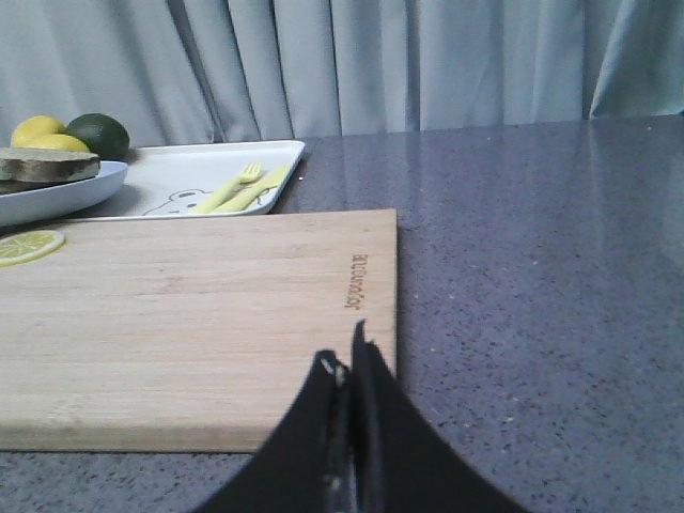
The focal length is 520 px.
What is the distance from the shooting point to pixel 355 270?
330mm

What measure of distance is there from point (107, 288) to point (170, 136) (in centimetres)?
48.1

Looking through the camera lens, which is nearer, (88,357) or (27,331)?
(88,357)

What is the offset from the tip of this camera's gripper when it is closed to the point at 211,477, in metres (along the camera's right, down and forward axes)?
(-0.054, 0.062, 0.097)

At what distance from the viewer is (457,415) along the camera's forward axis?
233 mm

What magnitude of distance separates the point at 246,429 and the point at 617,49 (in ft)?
2.141

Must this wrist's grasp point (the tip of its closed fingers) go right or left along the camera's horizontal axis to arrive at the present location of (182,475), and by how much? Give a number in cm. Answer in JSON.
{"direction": "left", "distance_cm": 6.7}

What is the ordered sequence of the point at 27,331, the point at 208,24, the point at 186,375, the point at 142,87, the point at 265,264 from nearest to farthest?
the point at 186,375, the point at 27,331, the point at 265,264, the point at 208,24, the point at 142,87

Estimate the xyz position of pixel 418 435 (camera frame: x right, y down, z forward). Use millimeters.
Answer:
(12, 28, 78)

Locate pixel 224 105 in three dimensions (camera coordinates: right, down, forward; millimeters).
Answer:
(-158, -193, 735)

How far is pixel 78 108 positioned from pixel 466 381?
2.322ft

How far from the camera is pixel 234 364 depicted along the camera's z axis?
0.832ft

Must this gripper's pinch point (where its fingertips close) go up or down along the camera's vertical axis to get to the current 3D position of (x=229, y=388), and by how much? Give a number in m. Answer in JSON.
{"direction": "down", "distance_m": 0.033}

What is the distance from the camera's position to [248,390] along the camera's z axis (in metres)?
0.236

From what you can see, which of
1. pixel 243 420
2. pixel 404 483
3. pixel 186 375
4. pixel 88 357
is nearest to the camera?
pixel 404 483

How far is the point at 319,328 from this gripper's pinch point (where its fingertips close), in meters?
0.159

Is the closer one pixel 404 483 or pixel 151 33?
pixel 404 483

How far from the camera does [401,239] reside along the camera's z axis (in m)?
0.410

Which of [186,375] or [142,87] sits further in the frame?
[142,87]

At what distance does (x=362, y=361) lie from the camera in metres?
0.104

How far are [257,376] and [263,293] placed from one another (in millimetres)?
77

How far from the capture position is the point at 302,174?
0.596 m

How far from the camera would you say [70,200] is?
45.2 cm

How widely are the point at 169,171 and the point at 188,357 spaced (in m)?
0.427

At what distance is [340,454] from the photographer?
3.05 inches

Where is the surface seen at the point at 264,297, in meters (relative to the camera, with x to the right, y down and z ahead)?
(-0.044, 0.032, 0.310)

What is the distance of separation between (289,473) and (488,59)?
701 millimetres
